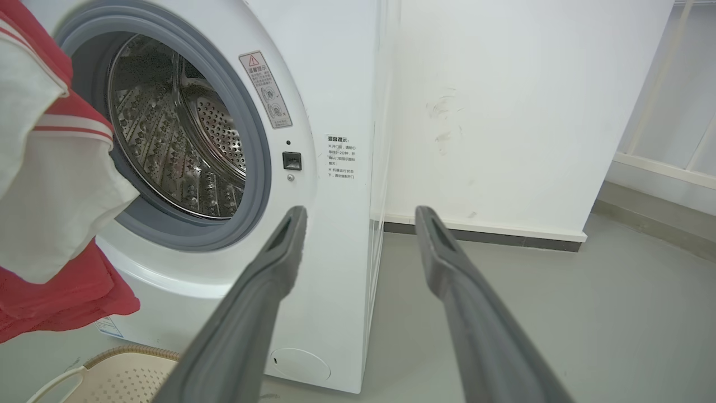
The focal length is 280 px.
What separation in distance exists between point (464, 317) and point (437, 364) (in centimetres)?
64.3

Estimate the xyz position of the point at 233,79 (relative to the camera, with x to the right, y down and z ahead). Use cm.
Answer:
(-13.7, -13.2, 30.4)

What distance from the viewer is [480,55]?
0.741 metres

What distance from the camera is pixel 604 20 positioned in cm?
65.2

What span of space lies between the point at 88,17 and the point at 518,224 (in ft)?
3.641

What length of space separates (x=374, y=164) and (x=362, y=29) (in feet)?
0.444

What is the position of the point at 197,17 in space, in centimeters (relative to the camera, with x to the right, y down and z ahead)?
(-16.5, -18.8, 27.9)

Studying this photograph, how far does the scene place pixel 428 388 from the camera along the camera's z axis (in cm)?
55.2

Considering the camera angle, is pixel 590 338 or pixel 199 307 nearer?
pixel 199 307

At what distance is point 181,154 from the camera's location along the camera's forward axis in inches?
28.45

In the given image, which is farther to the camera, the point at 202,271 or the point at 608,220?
the point at 608,220

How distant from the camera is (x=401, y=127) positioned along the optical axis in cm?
86.7

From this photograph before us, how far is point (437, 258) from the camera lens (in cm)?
8.7

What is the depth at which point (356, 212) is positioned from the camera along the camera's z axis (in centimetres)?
33.1

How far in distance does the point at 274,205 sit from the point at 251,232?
67 millimetres

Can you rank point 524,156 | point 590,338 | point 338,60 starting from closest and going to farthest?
1. point 338,60
2. point 590,338
3. point 524,156

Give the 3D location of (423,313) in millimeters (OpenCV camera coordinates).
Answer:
(177, 304, 722)

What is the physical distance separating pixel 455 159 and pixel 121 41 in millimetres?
828

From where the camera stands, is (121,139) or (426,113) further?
(426,113)

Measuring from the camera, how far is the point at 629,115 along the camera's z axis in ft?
2.389

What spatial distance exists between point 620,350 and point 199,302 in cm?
92.9

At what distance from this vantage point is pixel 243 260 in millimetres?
433

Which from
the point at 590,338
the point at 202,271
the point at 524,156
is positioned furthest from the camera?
the point at 524,156
